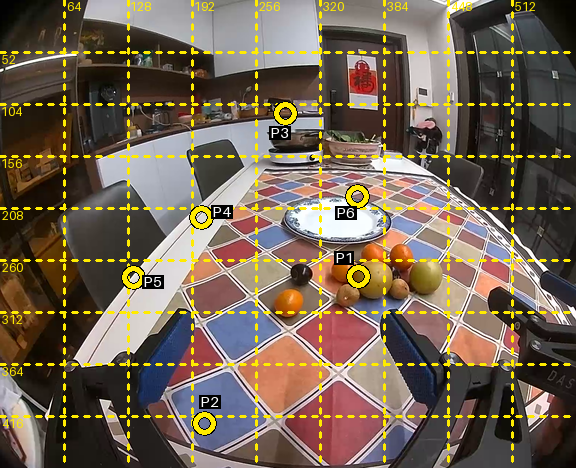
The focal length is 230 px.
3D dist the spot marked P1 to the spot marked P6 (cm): 37.2
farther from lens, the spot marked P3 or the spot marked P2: spot marked P3
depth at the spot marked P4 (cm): 52.5
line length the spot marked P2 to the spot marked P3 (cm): 226.8
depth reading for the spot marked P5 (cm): 32.5
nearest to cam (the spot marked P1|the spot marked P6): spot marked P1
